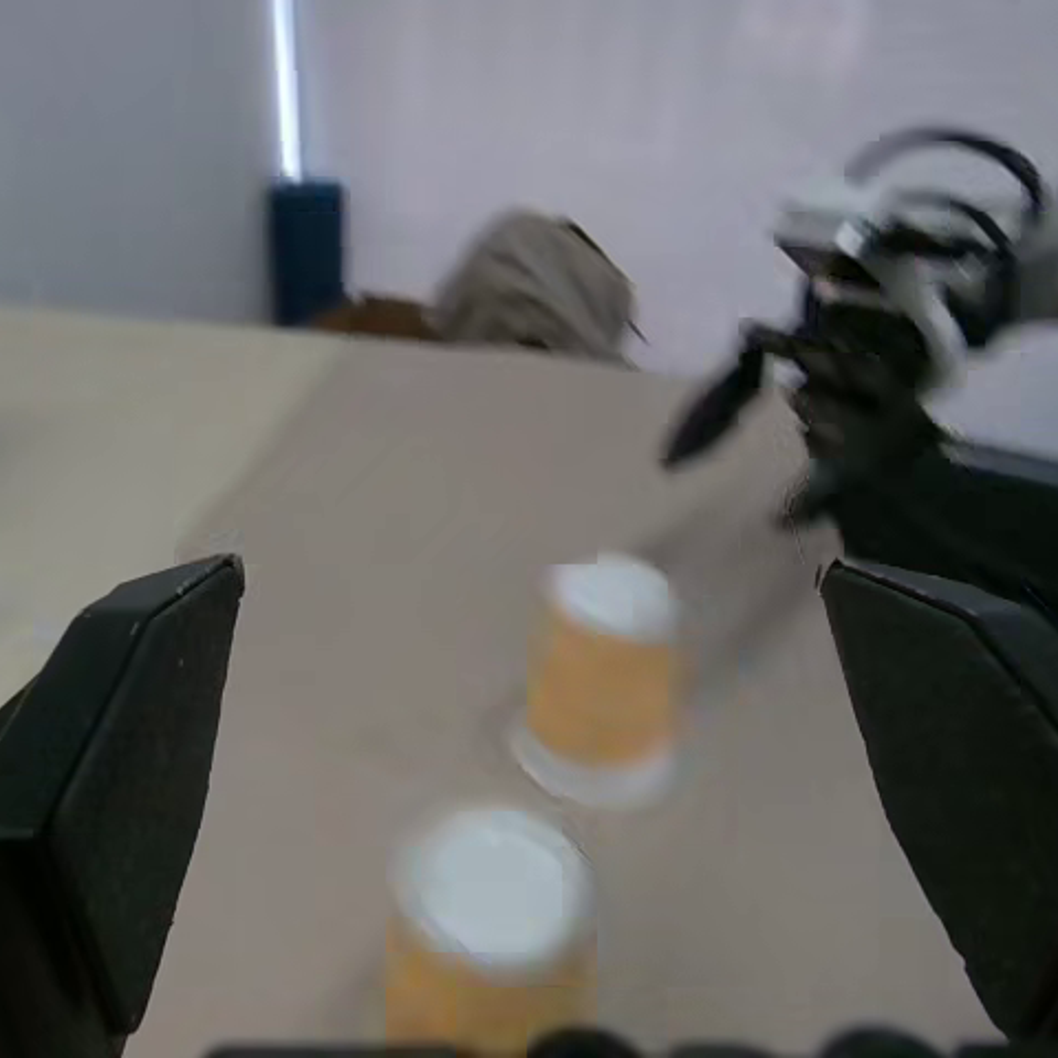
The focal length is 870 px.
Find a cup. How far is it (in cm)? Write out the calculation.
Location: (596, 732)
Edges: (593, 805), (596, 560)
Apparent size = sqrt((596 - 593)^2 + (805 - 560)^2) = 245 px
True size: about 9.9 cm
Depth = focal length * true size / apparent size = 870 * 9.9 / 245 = 35.2 cm
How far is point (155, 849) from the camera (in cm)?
7.3
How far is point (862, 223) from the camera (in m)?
0.335
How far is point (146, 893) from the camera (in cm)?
7.1
